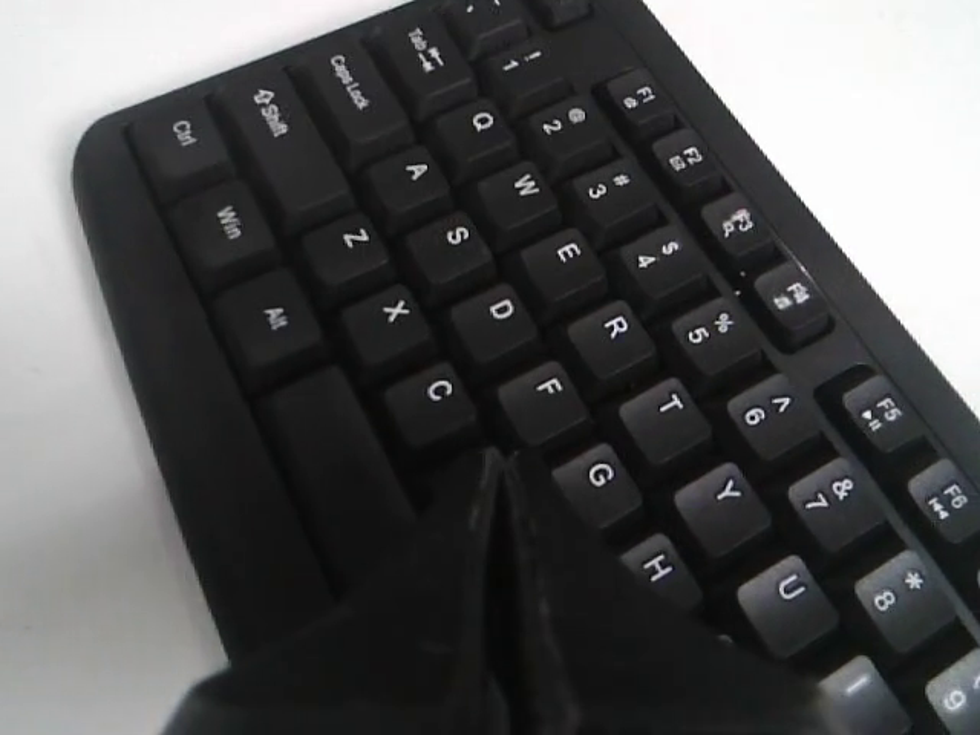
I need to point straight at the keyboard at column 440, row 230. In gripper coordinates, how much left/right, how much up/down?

1.1 cm to the left, 3.9 cm up.

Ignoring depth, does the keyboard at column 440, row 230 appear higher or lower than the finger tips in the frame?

Higher.

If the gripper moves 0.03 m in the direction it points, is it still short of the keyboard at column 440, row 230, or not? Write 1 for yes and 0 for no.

1

